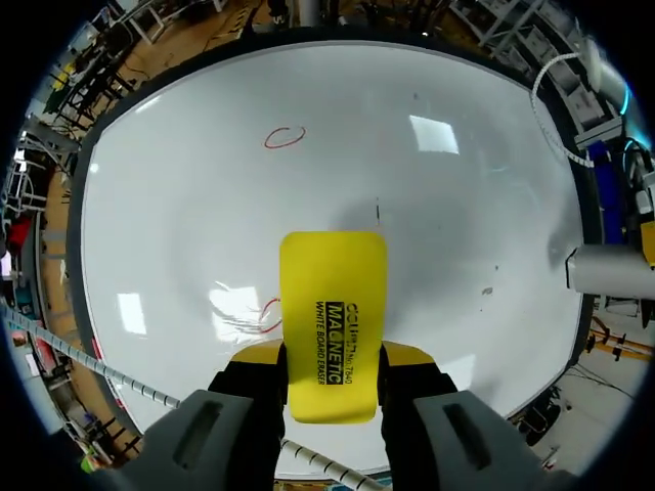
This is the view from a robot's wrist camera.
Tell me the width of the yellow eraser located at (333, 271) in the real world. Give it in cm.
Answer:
4.3 centimeters
